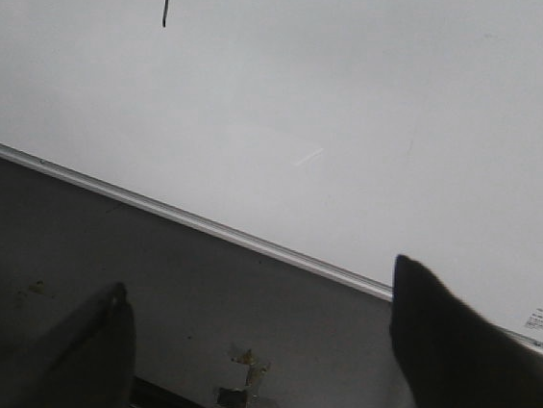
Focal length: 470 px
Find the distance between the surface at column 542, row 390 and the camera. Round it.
0.07 m

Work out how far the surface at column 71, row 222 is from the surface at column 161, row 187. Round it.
0.84 m

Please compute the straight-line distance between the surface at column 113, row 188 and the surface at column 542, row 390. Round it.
0.48 m

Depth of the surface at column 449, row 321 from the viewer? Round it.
0.09 m

